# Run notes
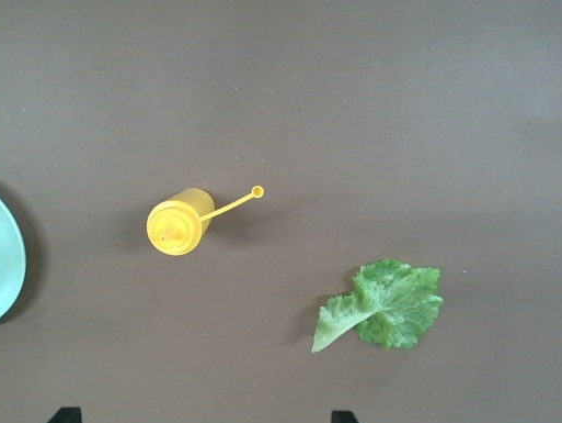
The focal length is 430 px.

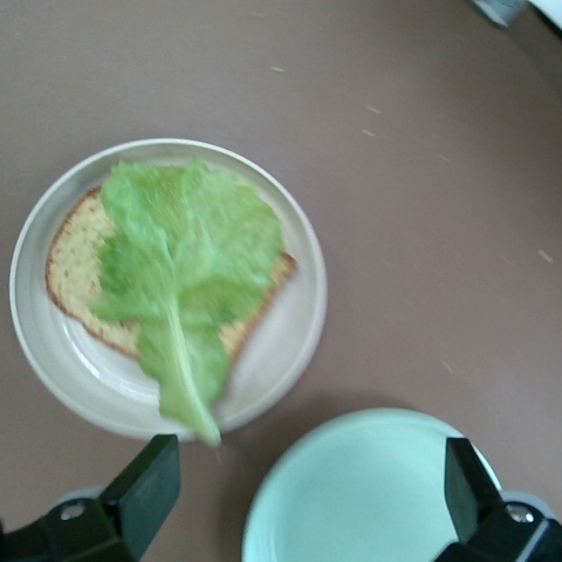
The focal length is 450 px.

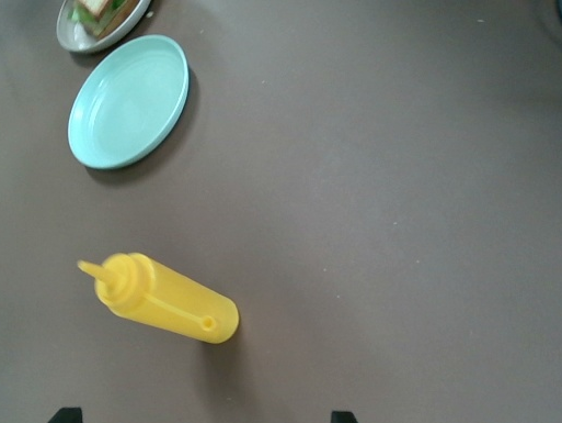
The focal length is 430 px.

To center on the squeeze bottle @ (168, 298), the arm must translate left.
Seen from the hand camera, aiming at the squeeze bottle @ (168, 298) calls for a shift up.
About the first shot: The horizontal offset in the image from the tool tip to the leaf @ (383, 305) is 0.185 m to the right.
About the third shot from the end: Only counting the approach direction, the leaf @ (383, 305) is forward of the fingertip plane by 0.331 m.
